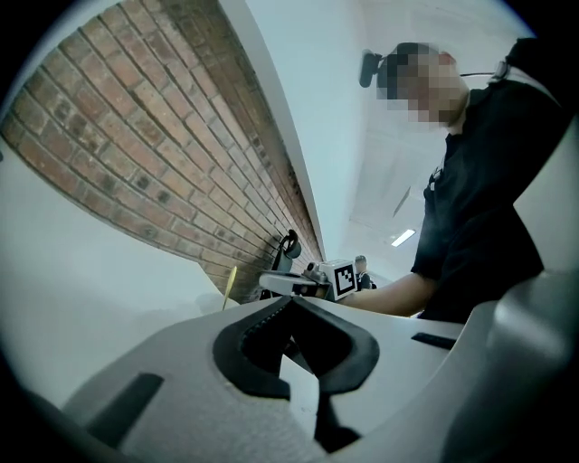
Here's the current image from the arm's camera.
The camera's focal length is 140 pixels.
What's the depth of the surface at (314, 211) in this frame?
114.3 cm

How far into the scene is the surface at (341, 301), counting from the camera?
24.4 cm

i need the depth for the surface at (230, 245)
66.2 cm

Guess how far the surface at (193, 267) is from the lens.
43.3 cm

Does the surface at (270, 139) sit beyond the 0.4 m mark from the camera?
yes

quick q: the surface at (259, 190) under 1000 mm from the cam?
yes

